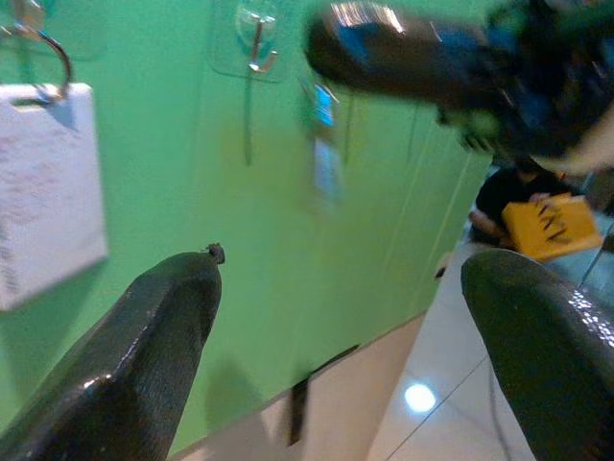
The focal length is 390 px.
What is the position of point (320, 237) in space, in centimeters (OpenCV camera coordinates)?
(0.9, 0.6, 32.4)

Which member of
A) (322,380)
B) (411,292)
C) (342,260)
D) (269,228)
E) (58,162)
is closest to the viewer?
(58,162)

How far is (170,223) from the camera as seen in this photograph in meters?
0.209

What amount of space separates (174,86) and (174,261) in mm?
123

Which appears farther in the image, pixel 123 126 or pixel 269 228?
pixel 269 228

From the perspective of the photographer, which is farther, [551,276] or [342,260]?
[342,260]

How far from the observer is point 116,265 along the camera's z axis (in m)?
0.195

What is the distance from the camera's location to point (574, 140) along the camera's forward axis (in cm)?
13.9

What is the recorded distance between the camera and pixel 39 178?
139mm

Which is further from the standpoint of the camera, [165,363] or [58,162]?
[58,162]

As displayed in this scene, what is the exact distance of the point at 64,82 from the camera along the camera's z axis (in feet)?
0.474

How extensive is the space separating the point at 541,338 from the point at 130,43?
173mm

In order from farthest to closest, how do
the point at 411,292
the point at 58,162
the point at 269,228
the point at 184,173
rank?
the point at 411,292 → the point at 269,228 → the point at 184,173 → the point at 58,162

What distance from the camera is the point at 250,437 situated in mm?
397

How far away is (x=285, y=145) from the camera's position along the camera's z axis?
0.250 metres

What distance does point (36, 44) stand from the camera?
0.442 feet

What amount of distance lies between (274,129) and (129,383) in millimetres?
197

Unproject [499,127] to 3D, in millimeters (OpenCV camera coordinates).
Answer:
(71, -39, 147)

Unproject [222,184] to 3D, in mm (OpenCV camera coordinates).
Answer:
(-51, -26, 226)

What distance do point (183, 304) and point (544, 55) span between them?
0.149m

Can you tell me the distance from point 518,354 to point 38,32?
17.3cm

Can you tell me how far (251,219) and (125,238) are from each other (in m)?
0.083

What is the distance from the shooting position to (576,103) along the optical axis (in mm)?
136
